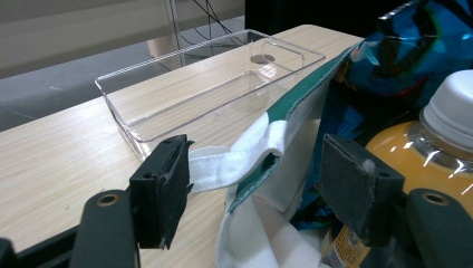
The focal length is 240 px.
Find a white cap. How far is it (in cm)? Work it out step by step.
Location: (449, 108)
Edges: (447, 76), (447, 140)
Size in pixels = 140 - 76 = 64 px
Actual size ≈ 2.5 cm
Distance = focal length * actual size / size in pixels = 240 * 2.5 / 64 = 9.4 cm
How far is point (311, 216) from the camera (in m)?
0.199
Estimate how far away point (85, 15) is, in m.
1.226
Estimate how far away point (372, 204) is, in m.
0.069
